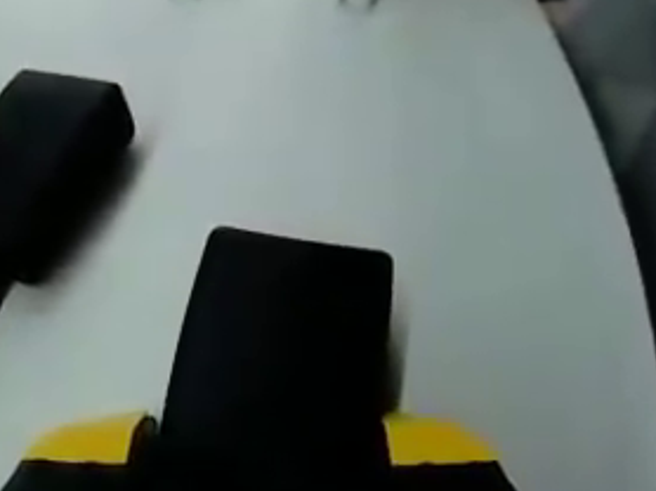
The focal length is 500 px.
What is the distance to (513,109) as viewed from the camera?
8.13 inches

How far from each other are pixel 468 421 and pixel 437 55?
6.50 inches

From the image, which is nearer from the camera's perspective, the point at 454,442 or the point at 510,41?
the point at 454,442

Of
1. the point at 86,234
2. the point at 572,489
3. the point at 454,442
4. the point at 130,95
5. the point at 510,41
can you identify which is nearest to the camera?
the point at 454,442

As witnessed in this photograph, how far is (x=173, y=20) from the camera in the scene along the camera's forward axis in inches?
8.67

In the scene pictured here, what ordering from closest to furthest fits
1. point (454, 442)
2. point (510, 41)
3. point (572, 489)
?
1. point (454, 442)
2. point (572, 489)
3. point (510, 41)

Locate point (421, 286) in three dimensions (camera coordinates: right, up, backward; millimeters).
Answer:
(29, -13, -155)

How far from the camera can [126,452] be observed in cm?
8.7

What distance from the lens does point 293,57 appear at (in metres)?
0.21

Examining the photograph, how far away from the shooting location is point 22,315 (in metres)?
0.13

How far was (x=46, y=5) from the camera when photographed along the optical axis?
0.731ft

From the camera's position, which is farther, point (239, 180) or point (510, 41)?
point (510, 41)

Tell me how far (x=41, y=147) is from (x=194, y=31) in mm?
113

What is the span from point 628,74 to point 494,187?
0.12 m

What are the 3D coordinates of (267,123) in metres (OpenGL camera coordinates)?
(-0.023, 0.046, -0.186)

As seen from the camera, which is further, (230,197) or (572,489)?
(230,197)

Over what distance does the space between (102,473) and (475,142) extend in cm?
17.2

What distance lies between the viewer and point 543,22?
0.26m

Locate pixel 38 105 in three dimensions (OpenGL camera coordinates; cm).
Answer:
(-9.5, 4.5, -14.1)

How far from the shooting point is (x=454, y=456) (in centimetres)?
9.2

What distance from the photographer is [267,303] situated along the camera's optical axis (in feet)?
0.35

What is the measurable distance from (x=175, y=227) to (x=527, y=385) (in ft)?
0.40

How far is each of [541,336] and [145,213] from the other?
13.6 cm
